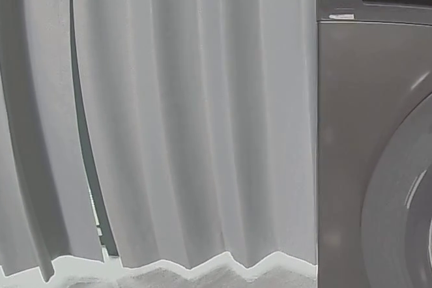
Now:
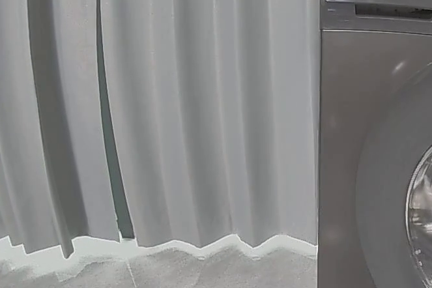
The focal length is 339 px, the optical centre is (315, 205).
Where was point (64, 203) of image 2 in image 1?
[41, 221]
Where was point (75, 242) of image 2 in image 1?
[56, 262]
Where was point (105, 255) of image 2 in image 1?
[89, 276]
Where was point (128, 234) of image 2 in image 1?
[113, 252]
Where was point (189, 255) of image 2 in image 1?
[178, 276]
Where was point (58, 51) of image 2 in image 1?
[31, 56]
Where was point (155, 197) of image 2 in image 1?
[140, 213]
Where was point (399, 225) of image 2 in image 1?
[417, 263]
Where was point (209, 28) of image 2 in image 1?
[194, 26]
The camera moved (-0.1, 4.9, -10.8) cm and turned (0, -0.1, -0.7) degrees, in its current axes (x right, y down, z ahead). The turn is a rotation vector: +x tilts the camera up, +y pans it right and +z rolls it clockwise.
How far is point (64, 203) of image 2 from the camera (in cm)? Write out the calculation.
Match in image 1: (41, 221)
Lens distortion: too large to triangulate
Estimated depth ≈ 104.5 cm
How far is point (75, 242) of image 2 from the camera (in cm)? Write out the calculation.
Match in image 1: (56, 262)
Lens distortion: too large to triangulate
Estimated depth ≈ 116.3 cm
